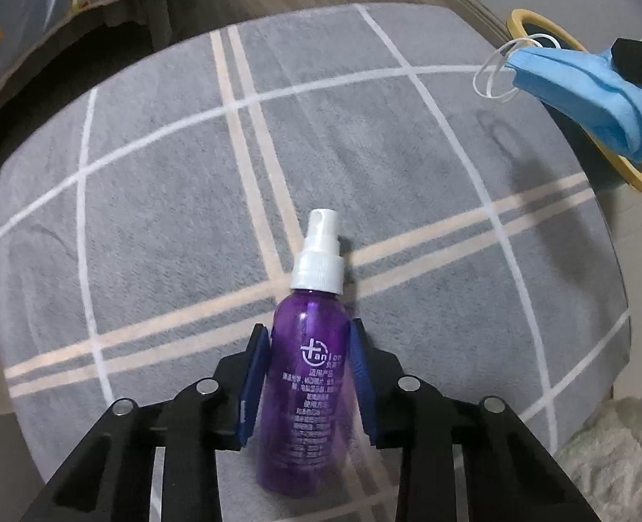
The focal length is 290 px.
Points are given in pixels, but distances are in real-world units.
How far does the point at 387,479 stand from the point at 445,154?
0.190 meters

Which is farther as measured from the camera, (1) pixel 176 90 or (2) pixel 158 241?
(1) pixel 176 90

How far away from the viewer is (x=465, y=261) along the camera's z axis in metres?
0.146

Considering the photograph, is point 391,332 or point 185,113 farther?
point 185,113

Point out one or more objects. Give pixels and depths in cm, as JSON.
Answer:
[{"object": "grey rug", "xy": [159, 193], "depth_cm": 14.5}, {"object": "purple spray bottle", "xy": [309, 371], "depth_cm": 10.5}]

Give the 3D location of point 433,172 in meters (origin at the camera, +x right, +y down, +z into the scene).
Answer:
(0.067, -0.052, 0.156)

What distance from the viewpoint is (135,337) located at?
127 millimetres

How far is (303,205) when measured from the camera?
14.8 cm

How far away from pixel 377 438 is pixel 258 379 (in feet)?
0.151

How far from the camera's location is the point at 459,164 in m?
0.158

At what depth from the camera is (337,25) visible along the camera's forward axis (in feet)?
0.595

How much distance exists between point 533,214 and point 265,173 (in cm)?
17.4

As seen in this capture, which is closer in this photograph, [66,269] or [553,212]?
[66,269]

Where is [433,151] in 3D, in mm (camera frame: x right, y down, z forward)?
(69, -67, 159)

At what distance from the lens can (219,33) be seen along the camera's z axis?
175mm

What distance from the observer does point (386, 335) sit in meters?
0.136

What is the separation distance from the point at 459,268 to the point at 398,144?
0.080 meters

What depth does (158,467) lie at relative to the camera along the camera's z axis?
111mm
